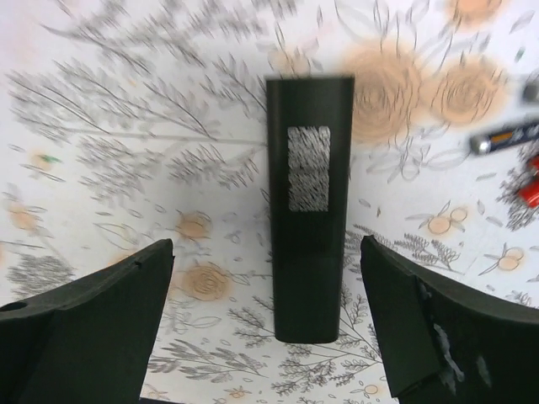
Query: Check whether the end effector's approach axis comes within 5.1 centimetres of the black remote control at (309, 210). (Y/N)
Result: Y
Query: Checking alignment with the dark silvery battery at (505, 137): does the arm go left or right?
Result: Right
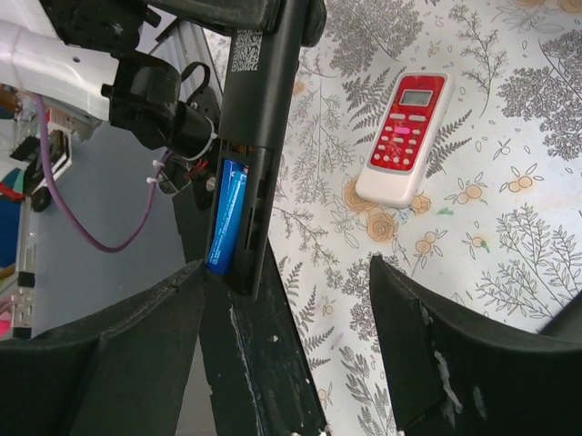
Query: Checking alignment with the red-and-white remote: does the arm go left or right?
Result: Right
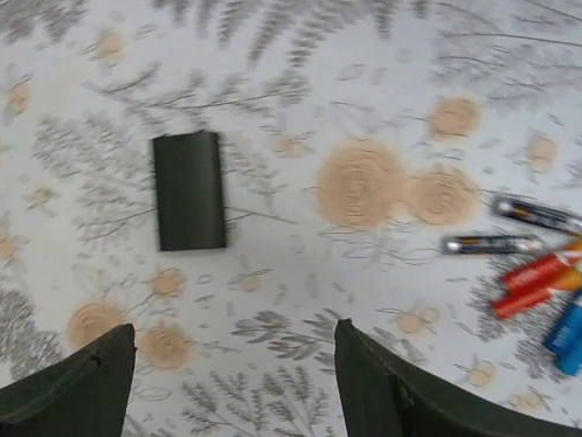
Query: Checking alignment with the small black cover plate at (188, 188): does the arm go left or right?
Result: Left
